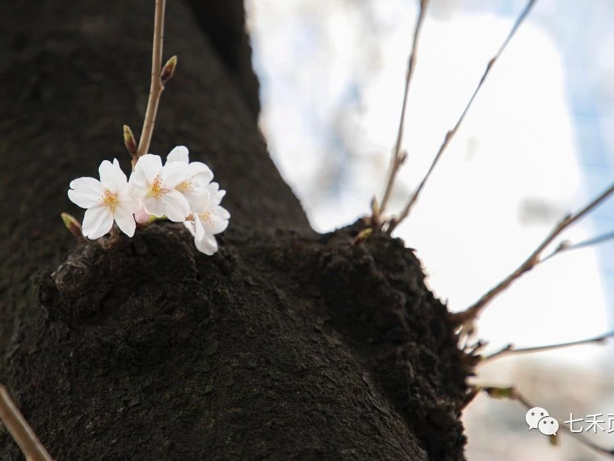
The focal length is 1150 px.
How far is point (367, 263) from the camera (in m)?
0.608
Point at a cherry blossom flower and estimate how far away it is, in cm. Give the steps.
Pixel: (105, 201)
Endpoints: (99, 166), (109, 230)
Apparent size = √((109 - 99)² + (230 - 166)²) = 65 px
Real size ≈ 3.1 cm
Distance = focal length × real size / apparent size = 1150 × 3.1 / 65 = 54.8 cm
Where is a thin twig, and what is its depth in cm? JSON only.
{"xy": [573, 434], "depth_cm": 68.4}
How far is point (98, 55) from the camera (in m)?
0.748
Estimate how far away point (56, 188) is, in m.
0.669
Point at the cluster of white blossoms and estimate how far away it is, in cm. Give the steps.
Pixel: (153, 198)
Endpoints: (67, 194), (221, 201)
Apparent size = √((221 - 67)² + (201 - 194)²) = 154 px
Real size ≈ 7.4 cm
Distance = focal length × real size / apparent size = 1150 × 7.4 / 154 = 55.3 cm
